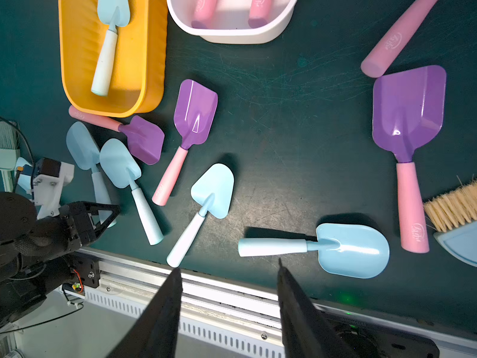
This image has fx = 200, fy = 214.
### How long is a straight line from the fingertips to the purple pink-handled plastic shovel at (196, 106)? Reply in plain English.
Distance from the fingertips to the purple pink-handled plastic shovel at (196, 106): 266 mm.

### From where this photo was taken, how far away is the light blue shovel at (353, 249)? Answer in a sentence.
Along the camera's viewing axis, the light blue shovel at (353, 249) is 278 mm out.

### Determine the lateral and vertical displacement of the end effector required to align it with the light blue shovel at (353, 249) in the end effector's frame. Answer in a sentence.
It's 176 mm right and 128 mm down in the gripper's frame.

